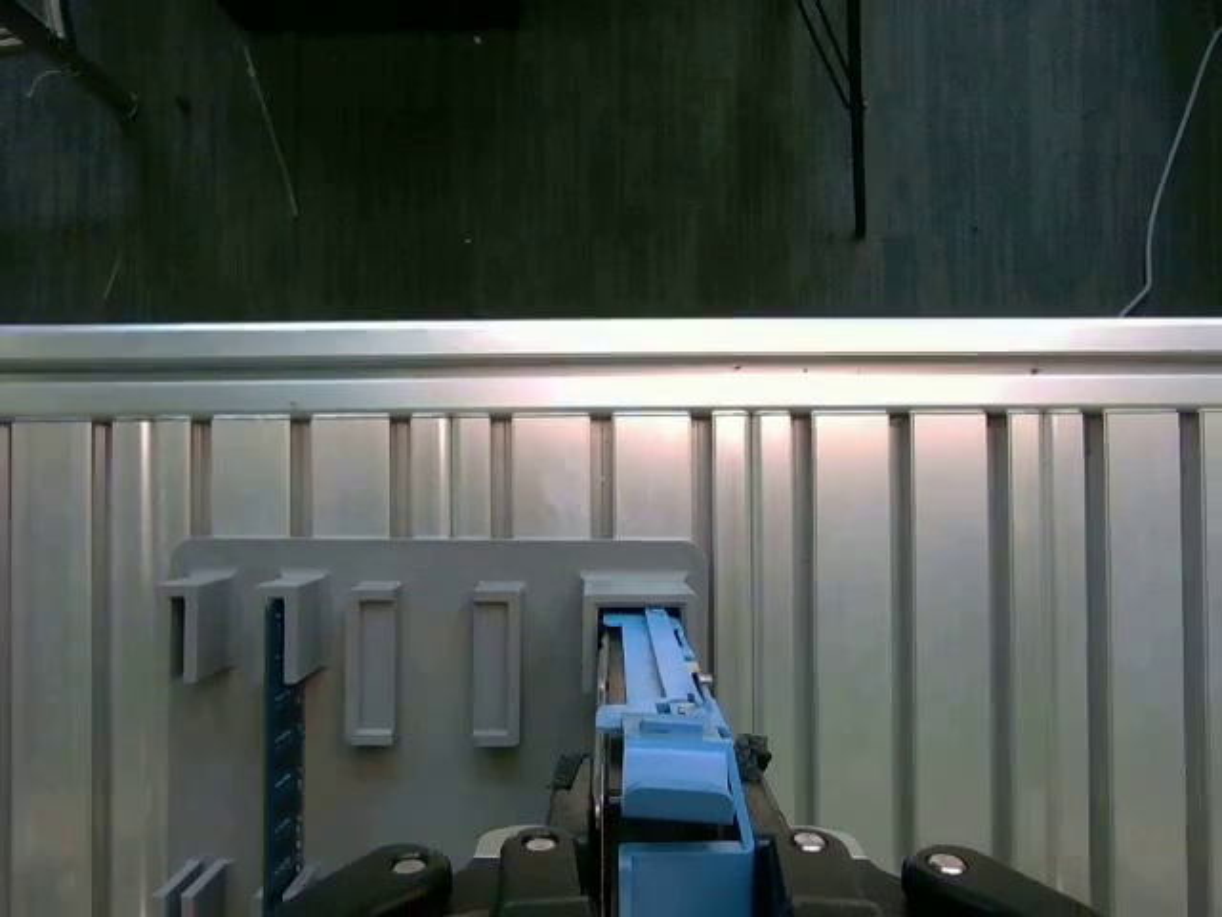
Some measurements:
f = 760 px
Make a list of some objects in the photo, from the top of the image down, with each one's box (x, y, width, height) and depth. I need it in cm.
- gray plastic plate: [160, 539, 548, 374], 28.5 cm
- dark blue plastic strip: [263, 600, 41, 315], 26.9 cm

